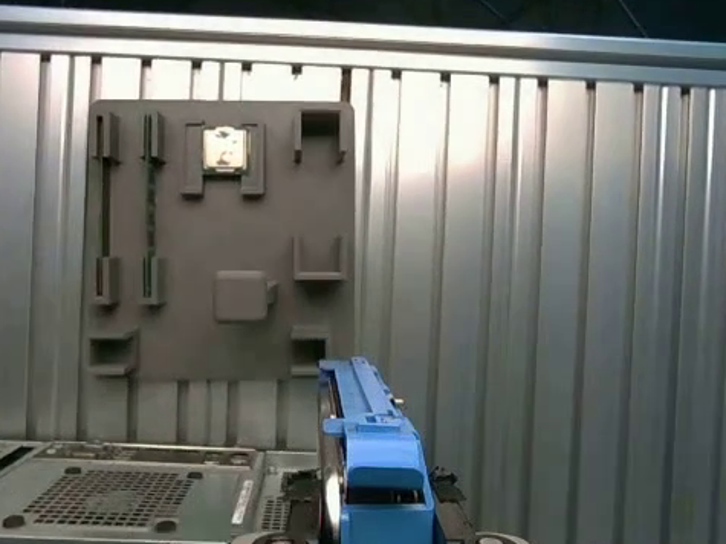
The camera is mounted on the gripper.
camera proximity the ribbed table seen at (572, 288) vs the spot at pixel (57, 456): The spot at pixel (57, 456)
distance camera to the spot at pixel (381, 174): 48.5 cm
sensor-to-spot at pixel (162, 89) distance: 47.0 cm
